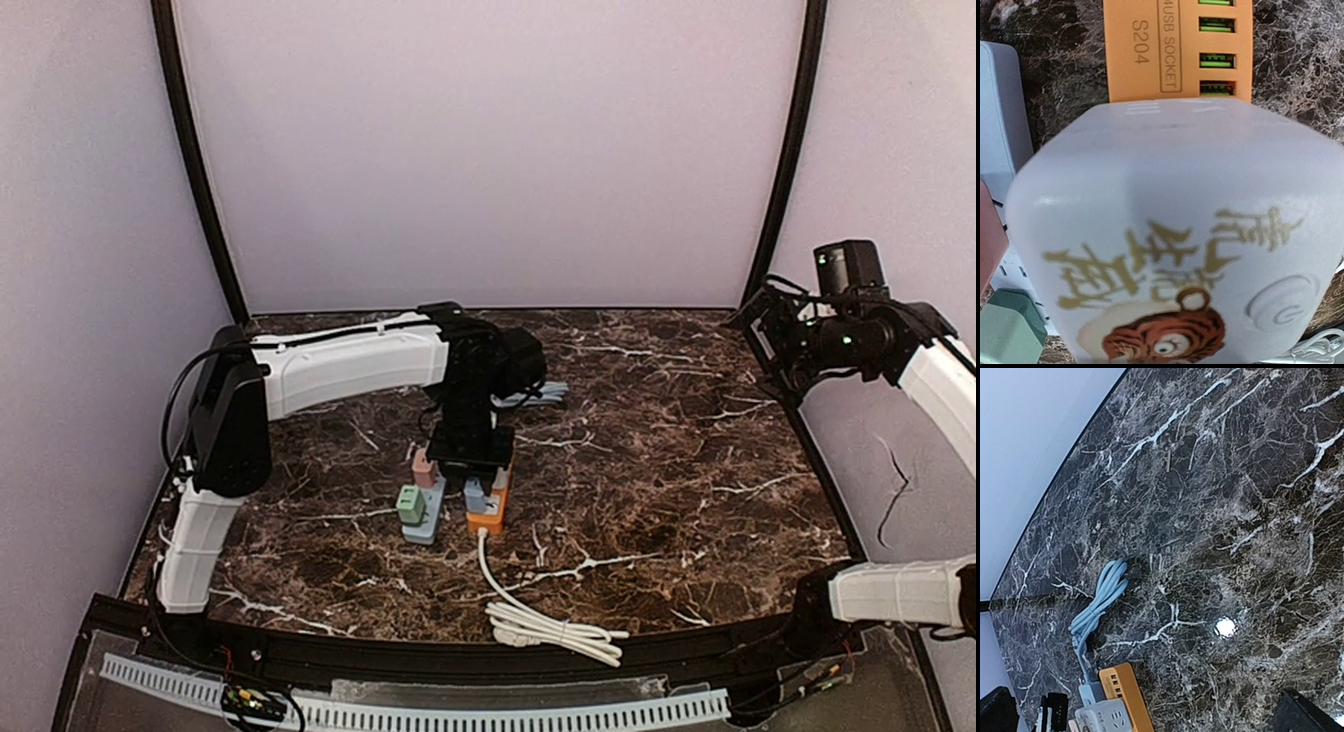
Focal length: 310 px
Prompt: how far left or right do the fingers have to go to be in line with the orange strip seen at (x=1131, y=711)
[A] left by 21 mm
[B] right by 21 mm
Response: [A]

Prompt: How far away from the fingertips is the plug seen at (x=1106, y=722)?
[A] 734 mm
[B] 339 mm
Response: [B]

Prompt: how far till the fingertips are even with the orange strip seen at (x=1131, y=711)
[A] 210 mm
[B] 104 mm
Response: [A]

